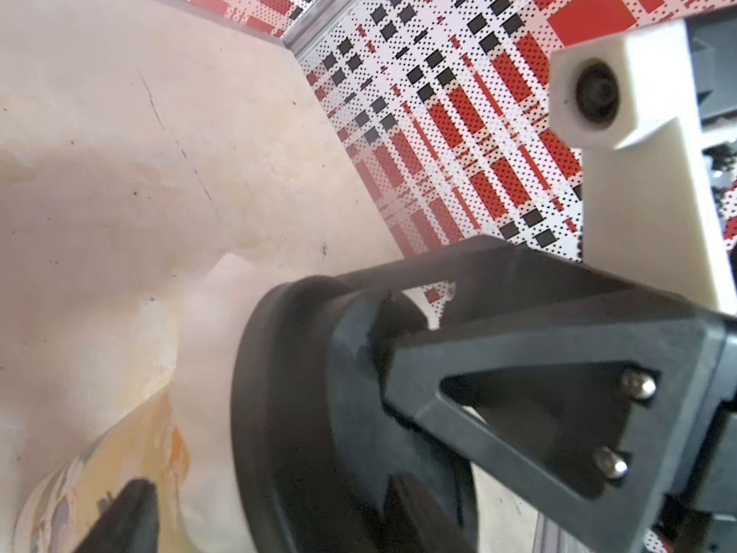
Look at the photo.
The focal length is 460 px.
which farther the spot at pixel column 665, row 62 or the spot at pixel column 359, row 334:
spot at pixel column 665, row 62
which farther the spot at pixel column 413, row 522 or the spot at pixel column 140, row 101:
spot at pixel column 140, row 101
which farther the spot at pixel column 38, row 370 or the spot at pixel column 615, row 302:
spot at pixel column 38, row 370
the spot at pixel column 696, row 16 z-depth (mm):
147
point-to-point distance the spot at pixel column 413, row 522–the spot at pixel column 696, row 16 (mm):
149
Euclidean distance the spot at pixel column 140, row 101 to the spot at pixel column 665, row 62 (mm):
367
